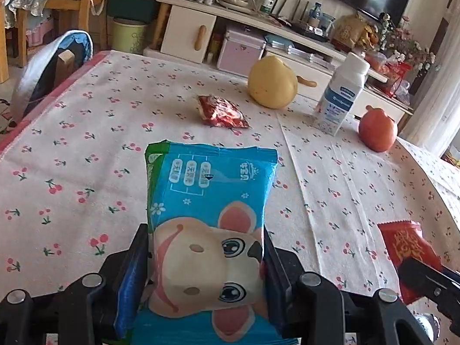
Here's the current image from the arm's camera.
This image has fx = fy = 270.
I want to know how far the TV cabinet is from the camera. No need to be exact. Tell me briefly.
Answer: Somewhere near 1.25 metres.
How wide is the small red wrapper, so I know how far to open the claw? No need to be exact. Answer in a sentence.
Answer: My estimate is 0.04 metres.
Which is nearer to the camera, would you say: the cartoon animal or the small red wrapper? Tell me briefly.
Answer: Closer: the cartoon animal
